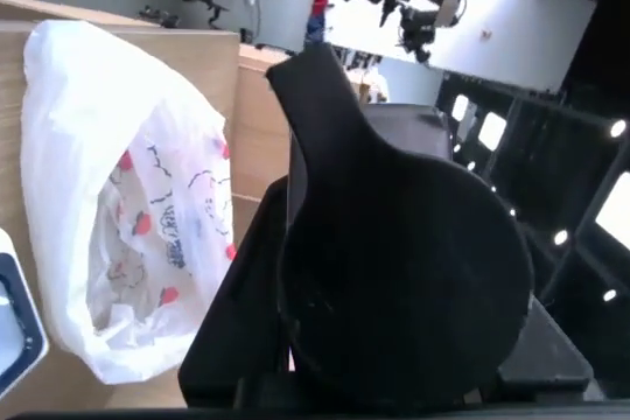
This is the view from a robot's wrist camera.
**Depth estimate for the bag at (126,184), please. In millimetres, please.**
Its depth is about 402mm.

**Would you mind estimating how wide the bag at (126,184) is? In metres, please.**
About 0.180m across.

